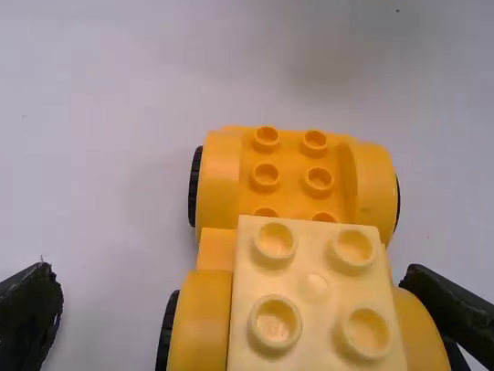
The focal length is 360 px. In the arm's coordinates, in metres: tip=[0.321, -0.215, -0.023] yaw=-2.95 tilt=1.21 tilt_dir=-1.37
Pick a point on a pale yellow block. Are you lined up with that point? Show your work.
Pale yellow block: at (313, 289)
Going straight down, the gripper lands at: (227, 284)
Offset right in the image ≈ 0.017 m
Offset up in the image ≈ -0.010 m
Image right, in the arm's axes = (cos(yaw), sin(yaw)) = (cos(-2.95), sin(-2.95)) = (-0.982, -0.190)
Image up, in the arm's axes = (-sin(yaw), cos(yaw)) = (0.190, -0.982)
Move = offset right × image right + offset up × image up = 0.017 × (-0.982, -0.190) + (-0.010) × (0.190, -0.982) = (-0.019, 0.007) m
Target = tip + move = (0.321, -0.215) + (-0.019, 0.007) = (0.302, -0.208) m
Distance to move = √((-0.019)² + 0.007²) = 0.02025 m
Lined up (within 0.02 m)? 0.02025 ≥ 0.02, so no
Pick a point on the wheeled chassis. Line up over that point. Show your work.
Wheeled chassis: at (290, 174)
Going straight down, the gripper lands at: (227, 284)
Offset right in the image ≈ 0.020 m
Offset up in the image ≈ 0.031 m
Image right, in the arm's axes = (cos(yaw), sin(yaw)) = (cos(-2.95), sin(-2.95)) = (-0.982, -0.190)
Image up, in the arm's axes = (-sin(yaw), cos(yaw)) = (0.190, -0.982)
Move = offset right × image right + offset up × image up = 0.020 × (-0.982, -0.190) + 0.031 × (0.190, -0.982) = (-0.014, -0.034) m
Target = tip + move = (0.321, -0.215) + (-0.014, -0.034) = (0.307, -0.249) m
Distance to move = √((-0.014)² + (-0.034)²) = 0.037 m
Lined up to begin with (within 0.02 m)? 0.037 ≥ 0.02, so no
